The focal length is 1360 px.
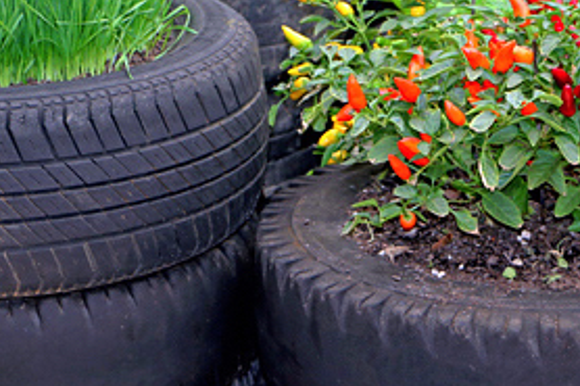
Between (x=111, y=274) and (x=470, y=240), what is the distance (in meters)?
0.61

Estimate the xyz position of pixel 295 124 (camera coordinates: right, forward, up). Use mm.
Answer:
(13, 3412, 172)

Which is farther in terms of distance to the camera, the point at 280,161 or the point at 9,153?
the point at 280,161

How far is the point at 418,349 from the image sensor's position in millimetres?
2080

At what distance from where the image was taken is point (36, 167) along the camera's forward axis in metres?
2.20

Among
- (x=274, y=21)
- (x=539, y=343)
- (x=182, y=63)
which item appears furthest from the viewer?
(x=274, y=21)

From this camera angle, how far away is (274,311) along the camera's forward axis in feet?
7.45

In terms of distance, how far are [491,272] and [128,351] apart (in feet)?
2.12

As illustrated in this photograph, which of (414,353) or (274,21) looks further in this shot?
(274,21)

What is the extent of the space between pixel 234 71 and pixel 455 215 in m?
0.49

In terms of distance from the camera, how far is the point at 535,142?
7.19 feet

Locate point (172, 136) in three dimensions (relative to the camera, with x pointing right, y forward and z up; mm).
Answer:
(-200, 2314, 96)

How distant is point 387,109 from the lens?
235 centimetres

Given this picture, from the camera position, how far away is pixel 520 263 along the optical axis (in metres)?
2.26

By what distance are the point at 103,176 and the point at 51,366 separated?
347mm

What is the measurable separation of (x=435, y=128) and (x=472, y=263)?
0.24 meters

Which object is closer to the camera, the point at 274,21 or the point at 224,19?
the point at 224,19

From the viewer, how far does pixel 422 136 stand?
2.30 metres

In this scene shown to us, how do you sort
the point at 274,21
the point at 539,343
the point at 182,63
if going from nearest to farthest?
the point at 539,343, the point at 182,63, the point at 274,21

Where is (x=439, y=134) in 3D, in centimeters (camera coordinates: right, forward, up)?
(25, 227, 10)

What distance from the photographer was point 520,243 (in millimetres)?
2307

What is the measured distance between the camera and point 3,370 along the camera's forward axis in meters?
2.32

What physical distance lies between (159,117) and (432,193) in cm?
47
